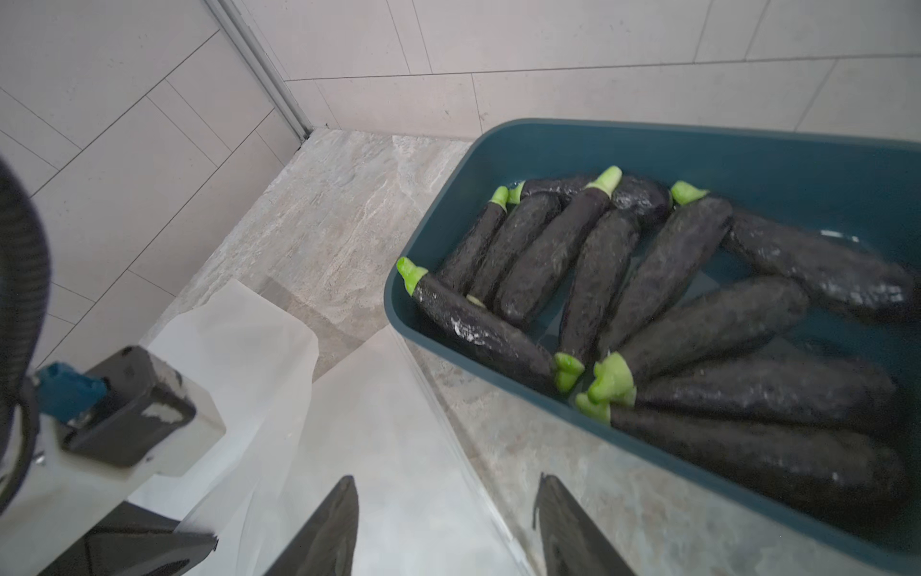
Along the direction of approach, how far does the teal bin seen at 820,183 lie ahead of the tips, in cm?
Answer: ~19.3 cm
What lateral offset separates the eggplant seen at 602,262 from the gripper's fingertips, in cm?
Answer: right: 12.7 cm
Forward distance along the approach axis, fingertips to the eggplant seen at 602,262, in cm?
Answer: ~19.1 cm
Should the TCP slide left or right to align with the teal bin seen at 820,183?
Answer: right
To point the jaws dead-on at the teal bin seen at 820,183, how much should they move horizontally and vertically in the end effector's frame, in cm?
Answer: right: 27.6 cm, up: 5.7 cm
